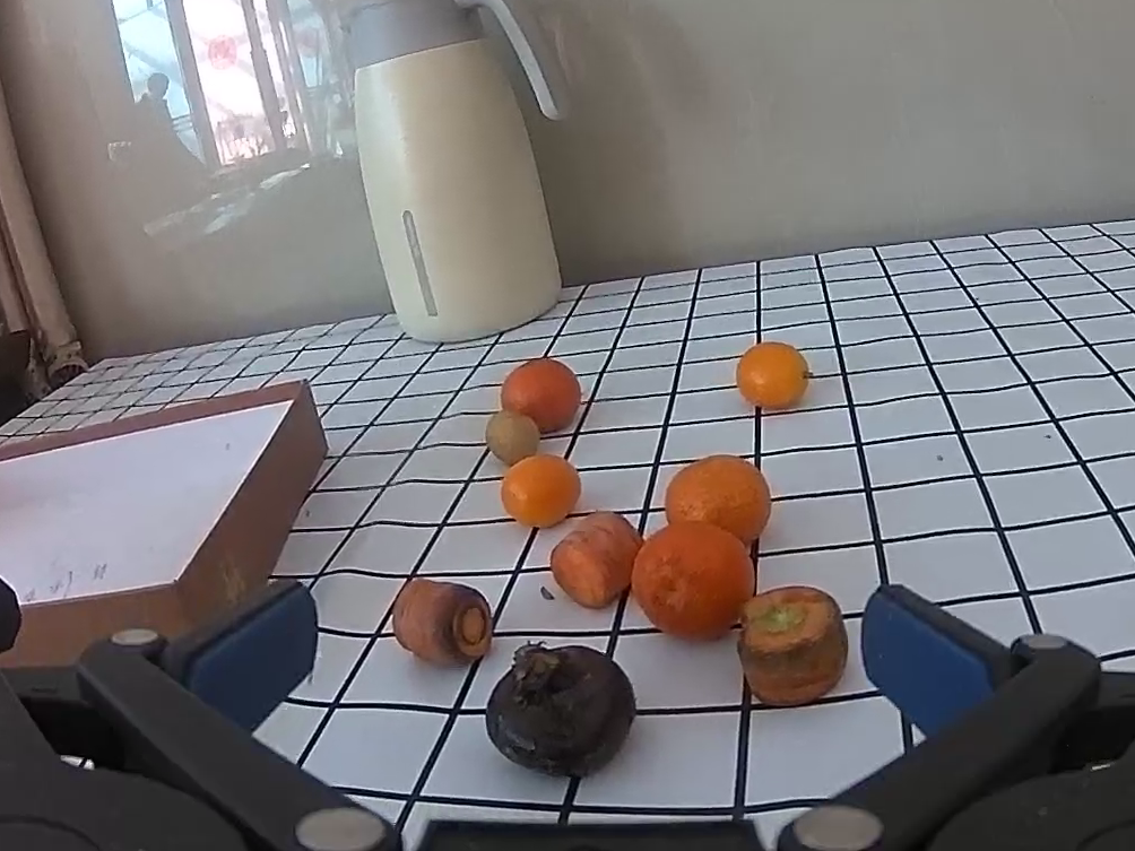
**Question:** Using a camera frame where z increases straight out from the lens, is the z value of the dark round fruit at (x=559, y=712) smaller than that of the grey lid at (x=415, y=14)?
**Answer:** yes

**Question:** If this image loads line by line from the bottom up, which of the grey lid at (x=415, y=14) or the small brown fruit at (x=440, y=621) appears on screen first?
**Answer:** the small brown fruit

**Question:** With depth measured from the camera, does `depth(the small brown fruit at (x=440, y=621)) < depth(the grey lid at (x=415, y=14))` hold?
**Answer:** yes

**Question:** With image rows numbered from the top starting at zero, is the row number of the grey lid at (x=415, y=14) larger than that of the small brown fruit at (x=440, y=621)?
**Answer:** no

**Question:** If the small brown fruit at (x=440, y=621) were tagged 'large' and the grey lid at (x=415, y=14) tagged 'small', would the tags be wrong?
**Answer:** yes

**Question:** If someone wrote a plus sign in front of their answer for the length of the small brown fruit at (x=440, y=621) minus the length of the grey lid at (x=415, y=14), did they err?
**Answer:** yes

